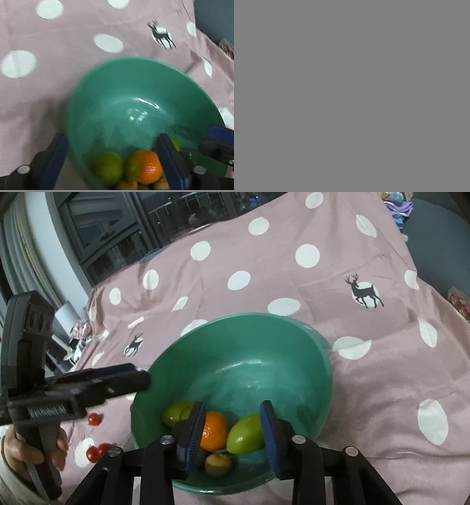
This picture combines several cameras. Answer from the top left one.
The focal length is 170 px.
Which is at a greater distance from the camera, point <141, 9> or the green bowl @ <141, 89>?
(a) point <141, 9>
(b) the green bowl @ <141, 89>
a
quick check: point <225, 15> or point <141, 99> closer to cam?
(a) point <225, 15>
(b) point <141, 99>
b
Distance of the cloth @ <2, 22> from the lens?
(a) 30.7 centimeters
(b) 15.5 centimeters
a
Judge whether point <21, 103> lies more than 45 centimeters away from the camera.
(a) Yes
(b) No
b
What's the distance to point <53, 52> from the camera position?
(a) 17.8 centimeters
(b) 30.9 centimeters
b
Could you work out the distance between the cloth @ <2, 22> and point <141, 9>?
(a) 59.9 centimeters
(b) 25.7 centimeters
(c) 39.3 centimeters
c
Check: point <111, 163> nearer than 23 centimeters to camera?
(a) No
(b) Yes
b
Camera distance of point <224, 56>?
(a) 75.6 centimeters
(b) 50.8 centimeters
b
